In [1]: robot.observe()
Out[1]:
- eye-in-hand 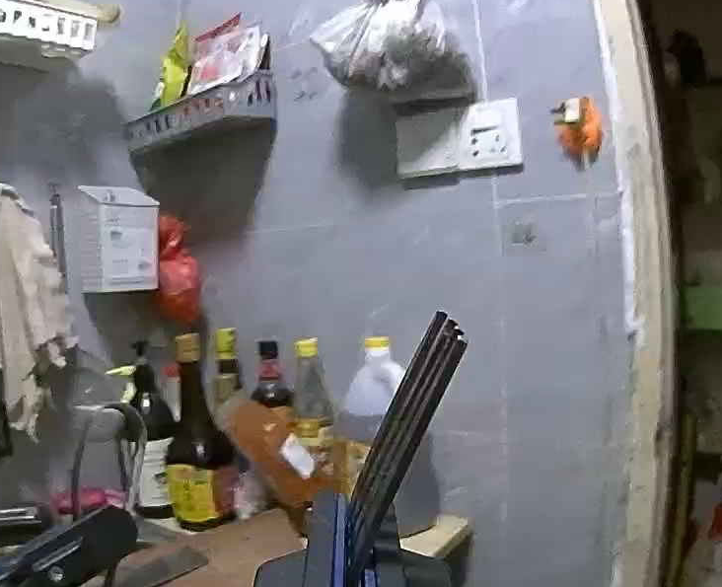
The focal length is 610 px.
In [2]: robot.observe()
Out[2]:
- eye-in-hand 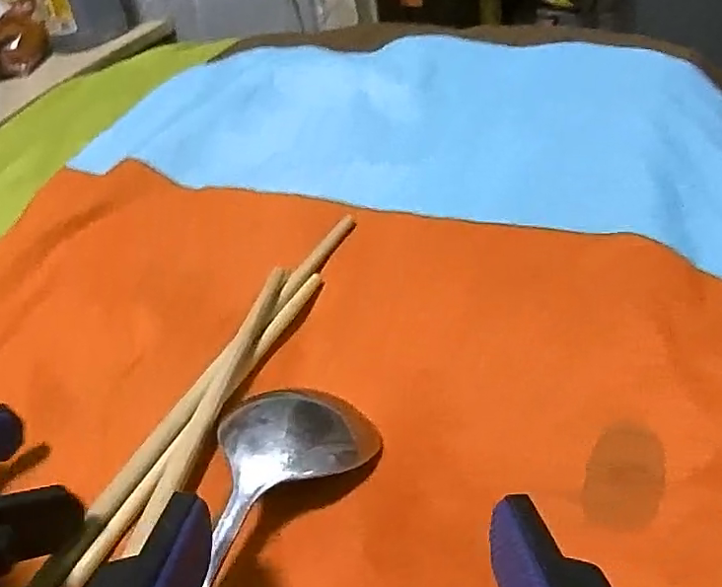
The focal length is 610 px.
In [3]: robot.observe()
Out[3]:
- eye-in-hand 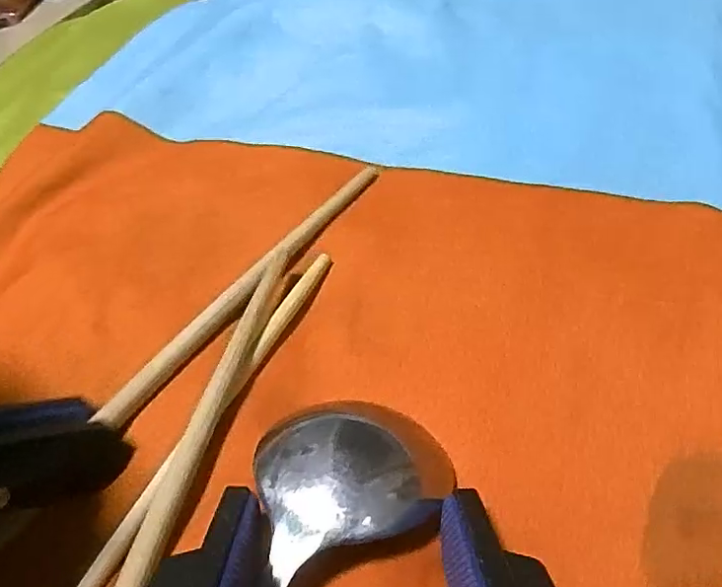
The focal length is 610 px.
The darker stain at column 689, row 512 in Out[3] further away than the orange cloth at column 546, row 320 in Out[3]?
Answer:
No
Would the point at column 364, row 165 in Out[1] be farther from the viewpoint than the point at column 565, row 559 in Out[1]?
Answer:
Yes
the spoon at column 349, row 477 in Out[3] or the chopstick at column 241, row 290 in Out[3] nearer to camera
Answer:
The spoon
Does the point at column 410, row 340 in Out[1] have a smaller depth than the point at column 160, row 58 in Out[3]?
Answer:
No
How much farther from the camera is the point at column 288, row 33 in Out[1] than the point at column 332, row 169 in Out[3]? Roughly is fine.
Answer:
71cm
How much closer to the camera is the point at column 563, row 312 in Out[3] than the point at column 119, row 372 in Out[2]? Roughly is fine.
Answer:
5cm
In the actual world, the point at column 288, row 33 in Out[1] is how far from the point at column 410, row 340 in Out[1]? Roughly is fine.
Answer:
~52cm
